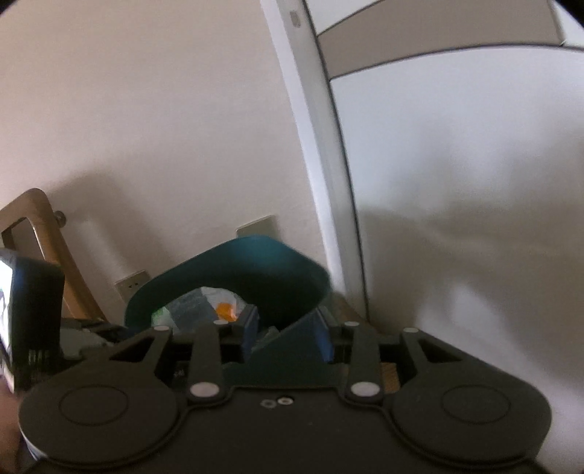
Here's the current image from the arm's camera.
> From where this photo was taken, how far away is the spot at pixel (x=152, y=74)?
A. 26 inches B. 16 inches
B
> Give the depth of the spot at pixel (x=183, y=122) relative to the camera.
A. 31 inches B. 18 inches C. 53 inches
B
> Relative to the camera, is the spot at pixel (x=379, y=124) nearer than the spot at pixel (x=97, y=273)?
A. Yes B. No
A
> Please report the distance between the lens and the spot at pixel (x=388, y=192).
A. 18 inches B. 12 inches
A
